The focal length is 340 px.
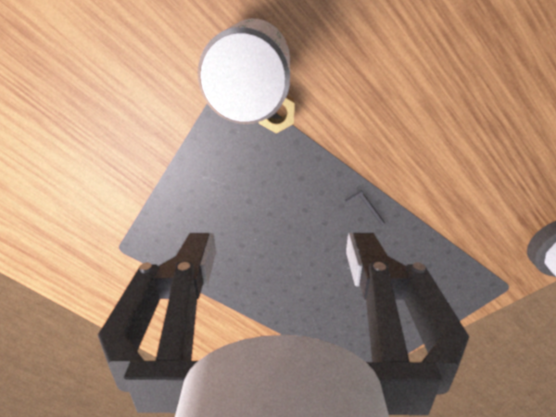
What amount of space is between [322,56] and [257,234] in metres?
0.246

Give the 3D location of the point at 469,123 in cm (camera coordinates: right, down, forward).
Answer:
(22.1, -9.8, 39.9)

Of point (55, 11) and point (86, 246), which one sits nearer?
point (55, 11)

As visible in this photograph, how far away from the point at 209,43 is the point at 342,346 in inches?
21.24

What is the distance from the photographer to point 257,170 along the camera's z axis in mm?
434

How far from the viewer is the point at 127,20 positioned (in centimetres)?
35.1

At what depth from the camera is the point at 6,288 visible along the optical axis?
4.840ft

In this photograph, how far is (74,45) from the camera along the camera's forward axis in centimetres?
36.4

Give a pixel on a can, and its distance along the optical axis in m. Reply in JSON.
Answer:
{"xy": [246, 71], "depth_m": 0.267}

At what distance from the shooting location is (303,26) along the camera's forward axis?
1.148 ft

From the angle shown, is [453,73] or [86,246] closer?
[453,73]

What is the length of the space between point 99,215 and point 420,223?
446 mm

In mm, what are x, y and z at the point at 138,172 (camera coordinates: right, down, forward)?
(-182, -46, 443)

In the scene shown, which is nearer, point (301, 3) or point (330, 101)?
point (301, 3)

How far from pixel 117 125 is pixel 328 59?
258mm

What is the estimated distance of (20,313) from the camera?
155.9cm

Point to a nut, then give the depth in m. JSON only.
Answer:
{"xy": [283, 120], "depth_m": 0.384}

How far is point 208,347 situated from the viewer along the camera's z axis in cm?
63.1

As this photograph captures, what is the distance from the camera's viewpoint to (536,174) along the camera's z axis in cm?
43.1
